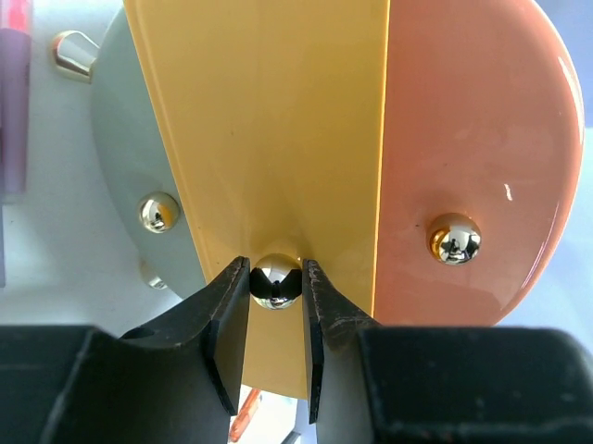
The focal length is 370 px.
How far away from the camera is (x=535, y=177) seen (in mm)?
144

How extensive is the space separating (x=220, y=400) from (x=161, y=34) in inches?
4.41

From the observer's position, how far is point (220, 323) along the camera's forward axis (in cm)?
9.1

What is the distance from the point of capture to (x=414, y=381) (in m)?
0.04

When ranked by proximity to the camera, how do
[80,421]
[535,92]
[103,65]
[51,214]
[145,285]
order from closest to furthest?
[80,421]
[535,92]
[103,65]
[51,214]
[145,285]

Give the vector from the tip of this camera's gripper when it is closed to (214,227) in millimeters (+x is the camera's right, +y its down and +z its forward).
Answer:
(-26, -16, 5)

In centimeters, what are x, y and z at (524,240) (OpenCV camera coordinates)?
(10.4, 0.7, 15.9)

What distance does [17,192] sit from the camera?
0.18 metres

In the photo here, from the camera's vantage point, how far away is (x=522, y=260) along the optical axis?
16.5 cm

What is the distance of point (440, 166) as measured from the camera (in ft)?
0.49

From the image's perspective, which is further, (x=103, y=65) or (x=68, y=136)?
(x=68, y=136)

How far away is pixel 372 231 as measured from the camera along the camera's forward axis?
0.14 metres

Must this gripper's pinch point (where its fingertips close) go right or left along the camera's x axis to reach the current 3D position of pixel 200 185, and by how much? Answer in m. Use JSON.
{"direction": "left", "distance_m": 0.030}

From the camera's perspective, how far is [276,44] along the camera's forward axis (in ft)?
0.35

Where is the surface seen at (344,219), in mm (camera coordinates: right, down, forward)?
(21, -2, 138)

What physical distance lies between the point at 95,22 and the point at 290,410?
2.407 ft

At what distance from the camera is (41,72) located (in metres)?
0.19

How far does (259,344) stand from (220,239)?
67mm

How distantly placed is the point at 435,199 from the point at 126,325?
0.23 m

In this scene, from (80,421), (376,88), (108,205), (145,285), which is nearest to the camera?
(80,421)

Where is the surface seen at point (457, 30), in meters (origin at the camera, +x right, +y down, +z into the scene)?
(0.059, -0.068, 0.126)

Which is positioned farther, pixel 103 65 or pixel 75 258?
pixel 75 258

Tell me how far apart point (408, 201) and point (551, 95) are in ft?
0.21

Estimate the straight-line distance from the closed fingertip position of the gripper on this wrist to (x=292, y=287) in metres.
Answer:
0.01

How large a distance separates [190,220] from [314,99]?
0.08 metres

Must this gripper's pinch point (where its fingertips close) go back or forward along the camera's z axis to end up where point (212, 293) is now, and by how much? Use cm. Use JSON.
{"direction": "back", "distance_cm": 4.6}
